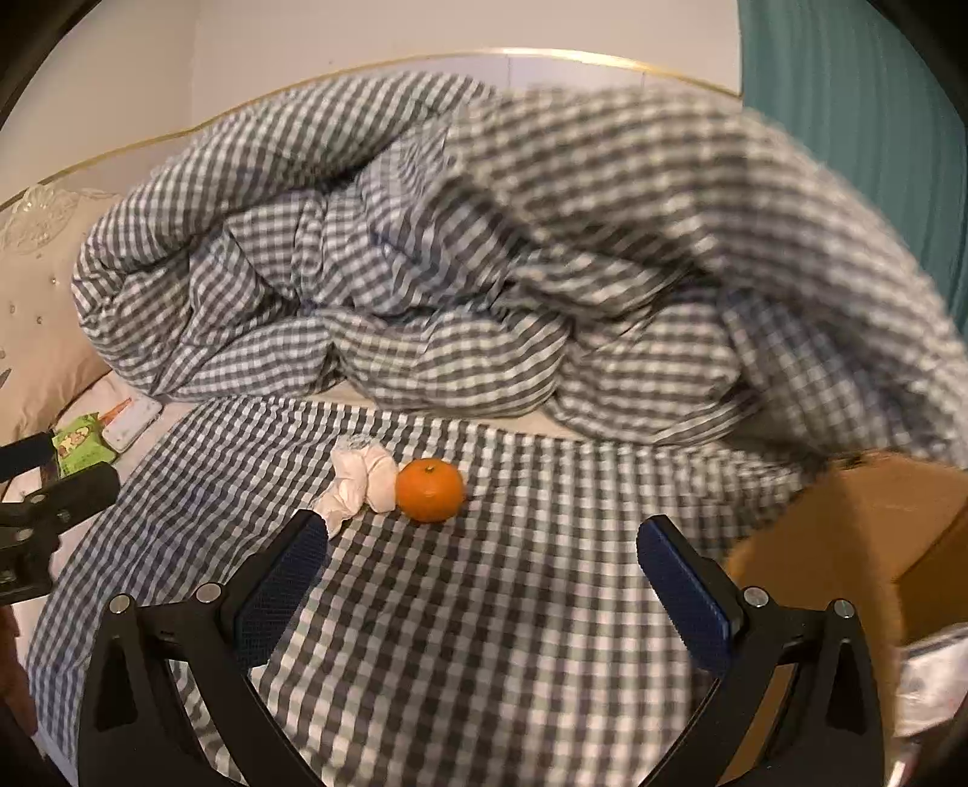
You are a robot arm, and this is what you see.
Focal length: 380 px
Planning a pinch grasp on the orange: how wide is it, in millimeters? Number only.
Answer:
54
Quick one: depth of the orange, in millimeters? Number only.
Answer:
281
